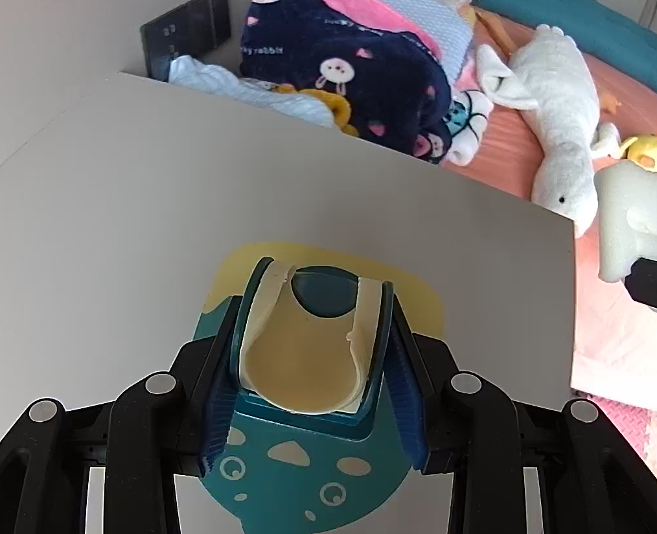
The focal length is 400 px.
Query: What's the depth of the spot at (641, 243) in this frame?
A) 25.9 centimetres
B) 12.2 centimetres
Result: B) 12.2 centimetres
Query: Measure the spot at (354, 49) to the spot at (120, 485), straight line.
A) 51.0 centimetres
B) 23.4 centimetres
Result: A) 51.0 centimetres
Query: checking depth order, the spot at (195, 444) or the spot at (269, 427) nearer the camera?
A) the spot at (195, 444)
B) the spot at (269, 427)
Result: A) the spot at (195, 444)
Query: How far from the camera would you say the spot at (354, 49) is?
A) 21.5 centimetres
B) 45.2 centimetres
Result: B) 45.2 centimetres
